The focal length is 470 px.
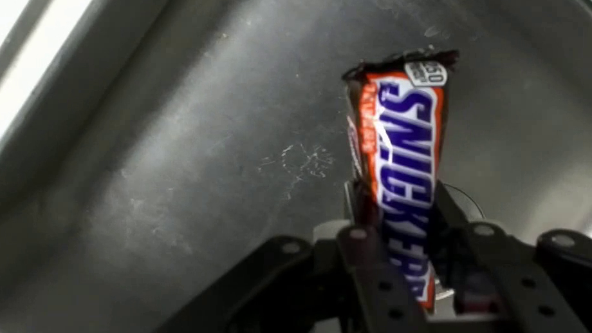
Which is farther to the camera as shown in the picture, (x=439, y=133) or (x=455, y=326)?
(x=439, y=133)

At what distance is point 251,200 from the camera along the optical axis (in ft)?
1.297

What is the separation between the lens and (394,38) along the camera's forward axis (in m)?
0.351

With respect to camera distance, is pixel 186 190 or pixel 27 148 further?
pixel 186 190

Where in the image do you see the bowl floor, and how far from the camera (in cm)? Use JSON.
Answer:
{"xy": [202, 173], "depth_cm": 38.6}

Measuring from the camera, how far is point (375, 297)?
0.093 metres

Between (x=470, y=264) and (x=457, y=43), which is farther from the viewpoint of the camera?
(x=457, y=43)

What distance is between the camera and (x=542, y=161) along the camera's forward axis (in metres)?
0.384

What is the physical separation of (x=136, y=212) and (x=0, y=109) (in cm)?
16.8

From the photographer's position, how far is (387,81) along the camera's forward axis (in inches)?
5.20

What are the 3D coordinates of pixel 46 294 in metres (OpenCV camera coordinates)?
(-0.189, 0.096, 0.363)

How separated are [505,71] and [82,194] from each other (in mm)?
349

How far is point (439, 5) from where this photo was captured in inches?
13.43

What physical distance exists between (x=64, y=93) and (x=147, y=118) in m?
0.101

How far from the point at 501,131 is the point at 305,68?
6.56 inches

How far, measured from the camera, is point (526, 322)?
0.276 ft

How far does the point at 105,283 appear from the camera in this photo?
40.8 centimetres

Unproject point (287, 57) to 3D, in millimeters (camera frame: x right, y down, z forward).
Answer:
(-6, -83, 356)
